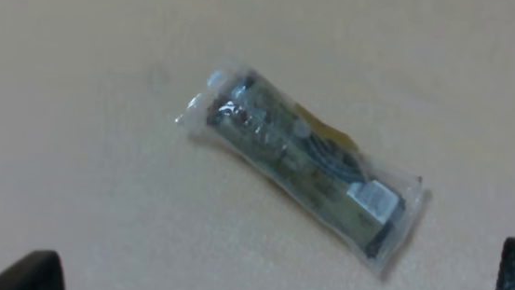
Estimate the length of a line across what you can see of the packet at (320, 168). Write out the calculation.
Real size: about 13.6 cm
Edges: (205, 84), (409, 233)
Size in pixels = sqrt((409 - 205)^2 + (233 - 84)^2) = 253 px
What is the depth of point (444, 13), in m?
0.34
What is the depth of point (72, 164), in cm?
30.2
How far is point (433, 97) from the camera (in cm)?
33.1
